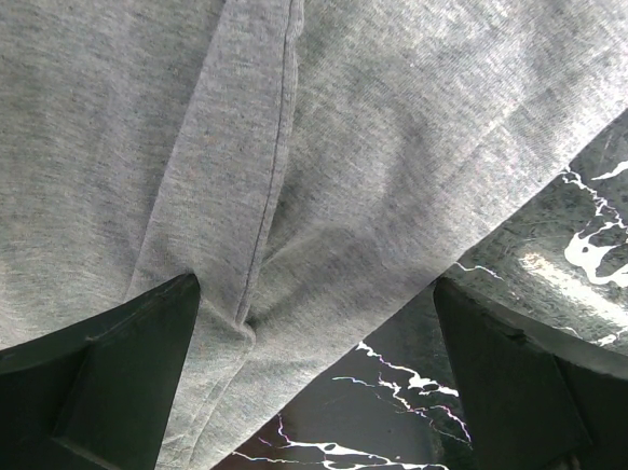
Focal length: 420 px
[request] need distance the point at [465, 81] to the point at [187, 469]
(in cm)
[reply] About 21.0 cm, straight-line.
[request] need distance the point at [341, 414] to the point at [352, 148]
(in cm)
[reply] About 13.6 cm, straight-line.
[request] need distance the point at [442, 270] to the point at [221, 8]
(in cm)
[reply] About 10.1 cm, straight-line.
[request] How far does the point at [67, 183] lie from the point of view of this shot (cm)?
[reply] It's roughly 13.6 cm from the lens.
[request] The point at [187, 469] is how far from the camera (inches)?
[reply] 8.1 in.
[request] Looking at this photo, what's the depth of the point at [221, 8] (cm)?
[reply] It's roughly 10.4 cm from the lens.
